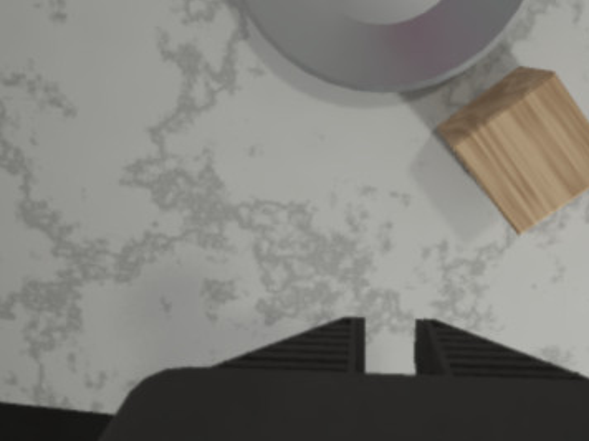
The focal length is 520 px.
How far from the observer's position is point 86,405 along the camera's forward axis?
13.90 inches

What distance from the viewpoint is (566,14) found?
23.9cm

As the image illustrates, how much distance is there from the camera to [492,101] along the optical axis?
0.23 meters

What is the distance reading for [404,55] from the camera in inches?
9.60

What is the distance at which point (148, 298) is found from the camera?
12.71 inches

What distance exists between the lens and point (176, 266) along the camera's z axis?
0.31 meters

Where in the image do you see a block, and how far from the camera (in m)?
[528,146], 0.213 m

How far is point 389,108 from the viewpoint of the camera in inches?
10.50
